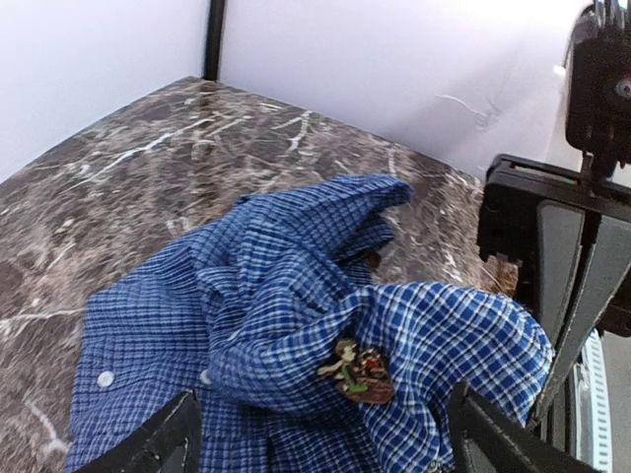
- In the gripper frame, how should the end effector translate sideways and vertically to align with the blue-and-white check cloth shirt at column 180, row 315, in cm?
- Left by 11.1 cm / down by 8.1 cm.
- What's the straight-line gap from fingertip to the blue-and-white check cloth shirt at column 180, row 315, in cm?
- 20.3 cm.
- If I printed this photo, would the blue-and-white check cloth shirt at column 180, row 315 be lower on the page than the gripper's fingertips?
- No.
